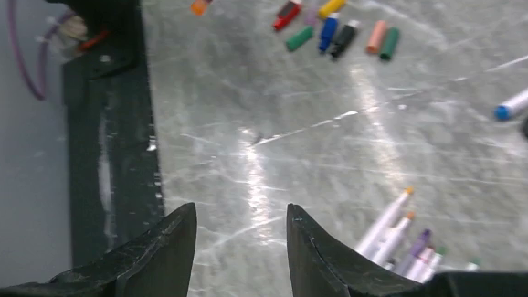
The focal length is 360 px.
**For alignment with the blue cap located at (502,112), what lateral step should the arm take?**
8.4 inches to the right

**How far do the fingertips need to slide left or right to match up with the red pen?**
1.8 inches to the right

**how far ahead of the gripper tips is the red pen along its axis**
11.7 inches

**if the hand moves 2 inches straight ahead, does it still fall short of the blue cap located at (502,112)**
yes

